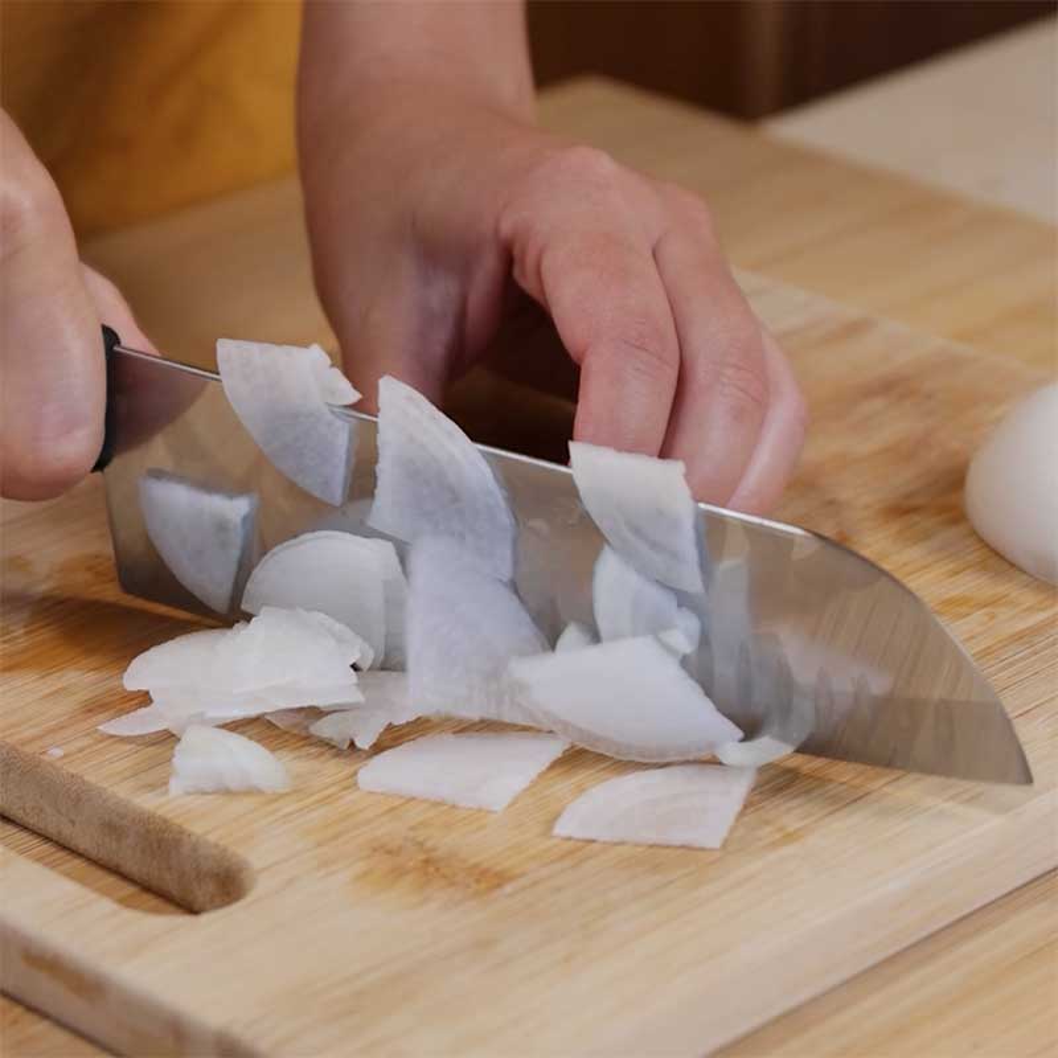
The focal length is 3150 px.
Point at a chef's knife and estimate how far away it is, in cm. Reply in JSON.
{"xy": [755, 602], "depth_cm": 59.7}
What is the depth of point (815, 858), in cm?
57.5
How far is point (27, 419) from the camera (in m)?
0.64
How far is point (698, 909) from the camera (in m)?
0.56
